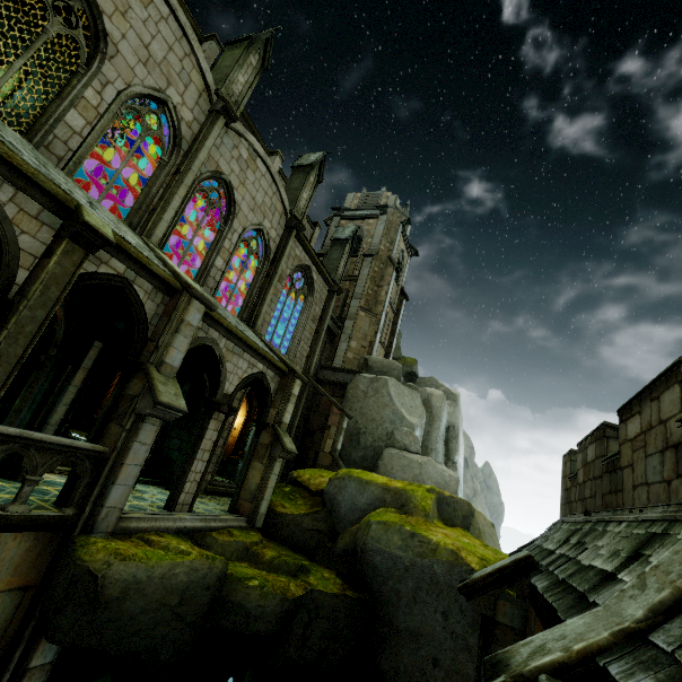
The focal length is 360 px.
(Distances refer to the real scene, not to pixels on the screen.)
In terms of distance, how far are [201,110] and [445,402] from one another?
21.9m

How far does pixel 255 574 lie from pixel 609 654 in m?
8.80

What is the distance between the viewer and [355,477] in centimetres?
1361

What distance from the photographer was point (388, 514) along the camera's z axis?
1175 centimetres

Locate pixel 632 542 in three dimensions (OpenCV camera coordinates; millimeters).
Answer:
(3608, 2488, 4425)

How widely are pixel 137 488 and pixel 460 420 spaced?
24225 millimetres

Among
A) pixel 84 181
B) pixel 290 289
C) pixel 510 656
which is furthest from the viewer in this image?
pixel 84 181

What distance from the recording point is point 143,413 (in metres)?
7.89

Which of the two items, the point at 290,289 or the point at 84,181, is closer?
the point at 290,289

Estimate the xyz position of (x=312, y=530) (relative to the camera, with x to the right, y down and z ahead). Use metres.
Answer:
(-1.02, 6.75, 12.97)

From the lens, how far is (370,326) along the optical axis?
2570cm

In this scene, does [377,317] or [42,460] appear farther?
[377,317]

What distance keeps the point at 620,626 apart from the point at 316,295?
2026cm

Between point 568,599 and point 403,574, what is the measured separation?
22.1 ft

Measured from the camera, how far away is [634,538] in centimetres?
452

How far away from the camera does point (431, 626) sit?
29.7ft

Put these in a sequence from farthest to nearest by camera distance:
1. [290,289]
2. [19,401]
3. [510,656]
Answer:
[290,289] > [19,401] > [510,656]

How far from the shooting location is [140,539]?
26.9 ft

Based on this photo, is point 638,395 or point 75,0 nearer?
point 638,395

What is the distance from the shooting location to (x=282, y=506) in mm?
13658

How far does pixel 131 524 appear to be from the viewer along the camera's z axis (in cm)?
827

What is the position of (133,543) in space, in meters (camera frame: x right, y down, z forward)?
(-4.43, 4.34, 7.84)

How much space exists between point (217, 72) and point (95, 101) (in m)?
5.92
